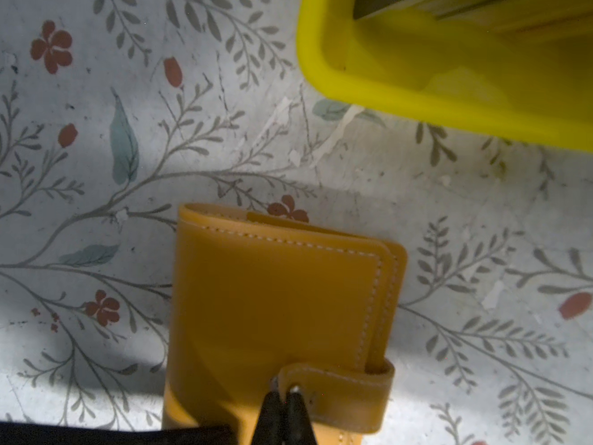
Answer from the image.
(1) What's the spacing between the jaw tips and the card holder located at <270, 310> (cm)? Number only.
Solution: 2.9
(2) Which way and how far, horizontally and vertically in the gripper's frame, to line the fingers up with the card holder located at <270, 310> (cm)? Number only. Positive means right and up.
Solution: [-0.4, 2.4]
